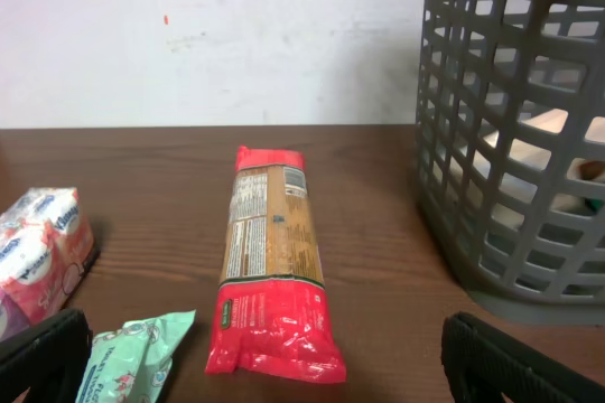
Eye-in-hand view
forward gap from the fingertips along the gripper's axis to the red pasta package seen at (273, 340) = 107 millimetres
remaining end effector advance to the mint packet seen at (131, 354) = 83 millimetres
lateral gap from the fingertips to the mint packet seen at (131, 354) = left: 79 millimetres
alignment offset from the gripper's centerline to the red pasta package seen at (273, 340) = right: 7 millimetres and down: 119 millimetres
